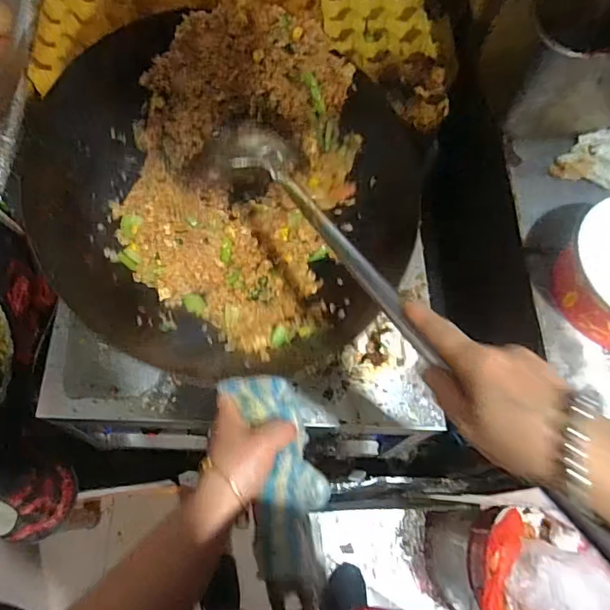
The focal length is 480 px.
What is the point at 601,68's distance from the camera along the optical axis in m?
0.532

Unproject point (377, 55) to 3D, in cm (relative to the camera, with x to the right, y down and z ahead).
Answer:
(9.5, -35.7, 73.6)

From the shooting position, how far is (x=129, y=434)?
55.9 cm

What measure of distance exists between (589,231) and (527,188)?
0.085 metres

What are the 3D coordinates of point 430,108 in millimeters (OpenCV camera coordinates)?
(171, -283, 749)

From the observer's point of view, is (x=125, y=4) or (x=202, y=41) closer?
(x=202, y=41)

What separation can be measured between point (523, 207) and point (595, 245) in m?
0.096

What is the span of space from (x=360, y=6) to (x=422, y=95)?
0.173 m

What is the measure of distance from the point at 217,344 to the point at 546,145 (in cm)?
44.6

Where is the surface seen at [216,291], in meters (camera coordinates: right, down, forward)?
(-0.101, -0.014, 0.522)

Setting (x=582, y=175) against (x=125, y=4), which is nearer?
(x=582, y=175)

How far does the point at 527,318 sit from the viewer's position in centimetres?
56.3

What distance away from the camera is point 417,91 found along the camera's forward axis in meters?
0.741

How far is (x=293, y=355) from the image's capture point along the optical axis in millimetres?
501

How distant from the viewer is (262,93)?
494 mm

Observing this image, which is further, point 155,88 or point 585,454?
point 155,88

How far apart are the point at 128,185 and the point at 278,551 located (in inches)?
15.94

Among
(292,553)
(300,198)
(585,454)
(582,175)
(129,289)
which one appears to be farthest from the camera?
(582,175)

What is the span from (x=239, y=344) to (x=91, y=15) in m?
0.594

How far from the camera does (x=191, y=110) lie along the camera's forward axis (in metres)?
0.506

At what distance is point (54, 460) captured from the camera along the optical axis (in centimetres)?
62.7

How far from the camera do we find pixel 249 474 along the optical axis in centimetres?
36.2

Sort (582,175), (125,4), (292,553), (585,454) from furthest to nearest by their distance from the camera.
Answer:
1. (125,4)
2. (582,175)
3. (292,553)
4. (585,454)
